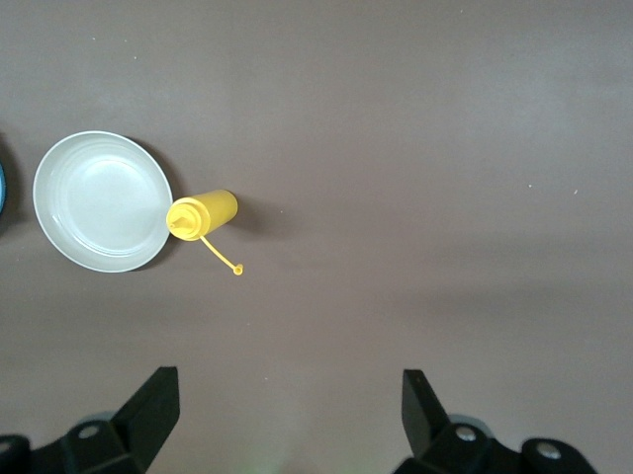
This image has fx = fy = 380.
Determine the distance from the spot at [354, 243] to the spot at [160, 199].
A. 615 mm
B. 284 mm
B. 284 mm
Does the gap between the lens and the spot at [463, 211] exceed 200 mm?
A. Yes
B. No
A. Yes
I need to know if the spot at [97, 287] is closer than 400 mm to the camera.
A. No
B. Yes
A. No
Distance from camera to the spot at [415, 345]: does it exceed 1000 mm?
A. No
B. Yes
A. No
